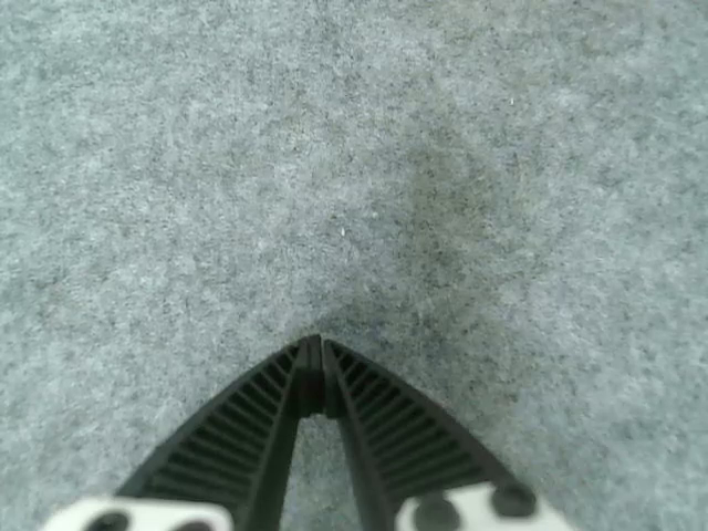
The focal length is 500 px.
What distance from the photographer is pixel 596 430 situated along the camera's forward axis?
15.5 cm

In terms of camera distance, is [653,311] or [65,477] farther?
[653,311]

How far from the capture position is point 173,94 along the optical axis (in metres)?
0.180

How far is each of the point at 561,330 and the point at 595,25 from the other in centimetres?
12.5

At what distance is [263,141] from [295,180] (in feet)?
0.063

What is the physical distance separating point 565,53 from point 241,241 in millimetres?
144

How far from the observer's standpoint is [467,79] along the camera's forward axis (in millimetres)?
189

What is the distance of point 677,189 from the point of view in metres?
0.181

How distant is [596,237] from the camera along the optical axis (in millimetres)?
174

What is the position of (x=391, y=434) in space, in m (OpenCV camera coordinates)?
(0.007, 0.031, 0.092)

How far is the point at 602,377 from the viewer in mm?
160

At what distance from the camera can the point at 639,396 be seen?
159mm

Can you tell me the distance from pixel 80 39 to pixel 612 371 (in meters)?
0.219

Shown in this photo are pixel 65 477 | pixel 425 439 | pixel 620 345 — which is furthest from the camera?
pixel 620 345

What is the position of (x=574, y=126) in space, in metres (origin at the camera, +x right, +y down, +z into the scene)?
(0.082, -0.051, 0.186)

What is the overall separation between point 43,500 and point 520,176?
181 mm

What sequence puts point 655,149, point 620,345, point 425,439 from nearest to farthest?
point 425,439 → point 620,345 → point 655,149

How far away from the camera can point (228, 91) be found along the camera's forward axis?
7.15 inches

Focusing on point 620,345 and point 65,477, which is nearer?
point 65,477

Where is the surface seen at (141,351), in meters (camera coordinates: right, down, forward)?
(-0.065, 0.026, 0.154)

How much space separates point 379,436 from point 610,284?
115mm

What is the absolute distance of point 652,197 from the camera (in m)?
0.179
